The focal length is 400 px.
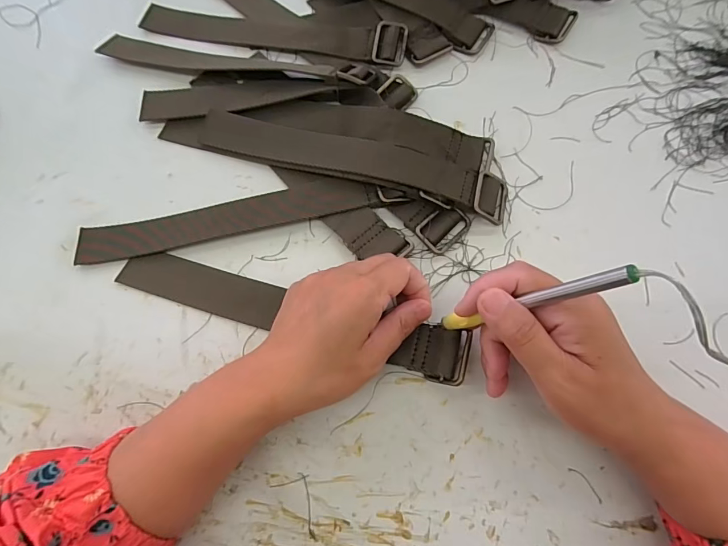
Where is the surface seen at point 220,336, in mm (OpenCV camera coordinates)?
(-107, 47, 302)

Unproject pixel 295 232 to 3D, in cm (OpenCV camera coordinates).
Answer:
(-5.7, -3.4, 33.2)

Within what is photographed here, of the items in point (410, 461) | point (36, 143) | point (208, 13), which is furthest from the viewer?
point (208, 13)

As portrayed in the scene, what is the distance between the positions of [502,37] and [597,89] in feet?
0.337

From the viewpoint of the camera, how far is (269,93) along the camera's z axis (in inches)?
14.49

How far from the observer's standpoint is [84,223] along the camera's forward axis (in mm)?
337

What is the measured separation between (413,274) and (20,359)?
0.934ft

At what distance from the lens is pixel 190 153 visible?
0.361 m

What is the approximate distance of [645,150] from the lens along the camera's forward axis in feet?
1.105

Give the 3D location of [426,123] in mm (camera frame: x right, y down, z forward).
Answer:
(53, -127, 337)

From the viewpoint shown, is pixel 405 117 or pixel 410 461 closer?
pixel 410 461

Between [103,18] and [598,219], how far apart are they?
520 mm

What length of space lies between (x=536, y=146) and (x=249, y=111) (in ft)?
0.842

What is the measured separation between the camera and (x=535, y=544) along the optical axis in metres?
0.250

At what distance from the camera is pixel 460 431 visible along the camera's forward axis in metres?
0.275

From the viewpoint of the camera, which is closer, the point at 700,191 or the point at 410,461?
the point at 410,461

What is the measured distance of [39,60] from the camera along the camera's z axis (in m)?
0.402

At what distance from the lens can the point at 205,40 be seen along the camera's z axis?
404mm

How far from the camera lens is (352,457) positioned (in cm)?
27.1

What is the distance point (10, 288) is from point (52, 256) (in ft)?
0.117

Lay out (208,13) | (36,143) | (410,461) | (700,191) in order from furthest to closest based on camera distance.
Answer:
1. (208,13)
2. (36,143)
3. (700,191)
4. (410,461)

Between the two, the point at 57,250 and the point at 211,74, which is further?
the point at 211,74

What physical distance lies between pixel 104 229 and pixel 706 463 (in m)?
0.436
